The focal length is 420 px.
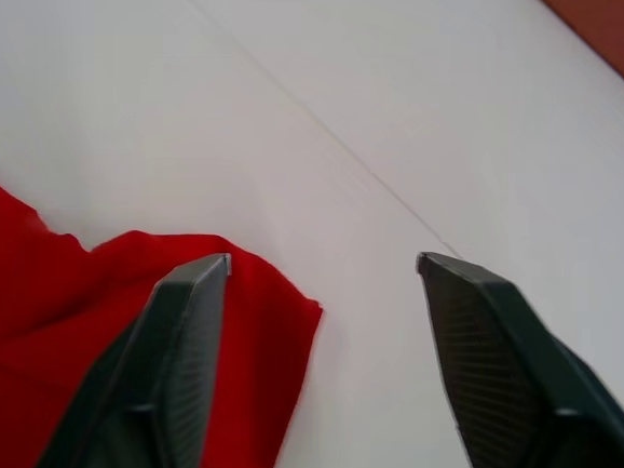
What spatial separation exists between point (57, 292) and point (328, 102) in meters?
0.149

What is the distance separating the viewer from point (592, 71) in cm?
34.4

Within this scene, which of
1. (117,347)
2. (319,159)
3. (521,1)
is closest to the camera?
(117,347)

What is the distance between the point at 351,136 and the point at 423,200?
47 millimetres

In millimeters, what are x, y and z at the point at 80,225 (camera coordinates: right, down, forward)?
(-77, -3, 138)

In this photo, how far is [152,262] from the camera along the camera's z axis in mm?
139

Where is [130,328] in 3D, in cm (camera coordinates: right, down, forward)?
(-3.0, 1.5, 6.9)

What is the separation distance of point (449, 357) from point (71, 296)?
4.25 inches

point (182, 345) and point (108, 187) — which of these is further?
point (108, 187)

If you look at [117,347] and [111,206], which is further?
[111,206]

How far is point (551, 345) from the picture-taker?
0.064m

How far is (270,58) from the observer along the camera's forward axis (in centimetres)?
21.3

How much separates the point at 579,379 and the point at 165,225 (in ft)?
0.418

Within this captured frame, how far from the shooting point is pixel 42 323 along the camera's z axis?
0.121 metres

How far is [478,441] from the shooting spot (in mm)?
73

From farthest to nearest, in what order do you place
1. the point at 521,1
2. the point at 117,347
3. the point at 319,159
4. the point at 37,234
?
the point at 521,1 → the point at 319,159 → the point at 37,234 → the point at 117,347

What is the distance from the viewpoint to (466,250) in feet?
0.666

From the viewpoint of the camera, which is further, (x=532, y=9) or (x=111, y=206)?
(x=532, y=9)

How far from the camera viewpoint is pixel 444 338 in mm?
89

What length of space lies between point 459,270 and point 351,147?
0.435 feet

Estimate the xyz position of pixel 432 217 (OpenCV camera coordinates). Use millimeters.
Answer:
(57, -8, 205)

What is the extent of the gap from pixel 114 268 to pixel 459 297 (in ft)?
0.345

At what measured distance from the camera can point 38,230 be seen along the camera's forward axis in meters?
0.132
